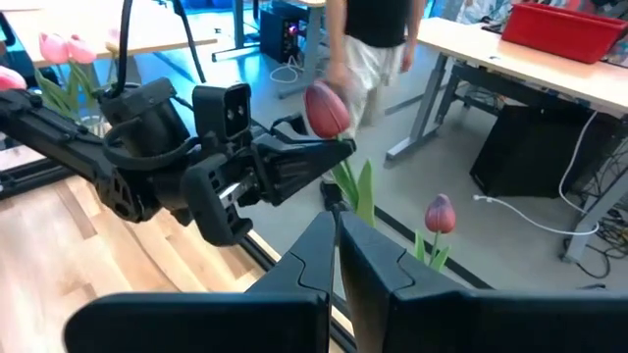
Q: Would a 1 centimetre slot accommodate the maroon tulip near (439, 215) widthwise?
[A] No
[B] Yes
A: [A] No
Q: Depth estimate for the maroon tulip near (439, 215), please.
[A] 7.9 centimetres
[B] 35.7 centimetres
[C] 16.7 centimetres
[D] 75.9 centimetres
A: [B] 35.7 centimetres
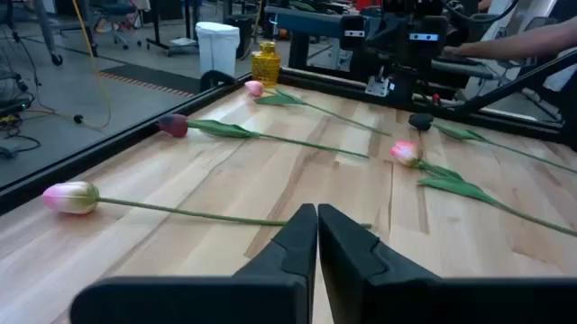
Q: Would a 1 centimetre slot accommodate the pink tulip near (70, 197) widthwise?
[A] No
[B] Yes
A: [A] No
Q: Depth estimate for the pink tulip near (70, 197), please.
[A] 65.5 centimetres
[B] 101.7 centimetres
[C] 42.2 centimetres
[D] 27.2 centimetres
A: [D] 27.2 centimetres
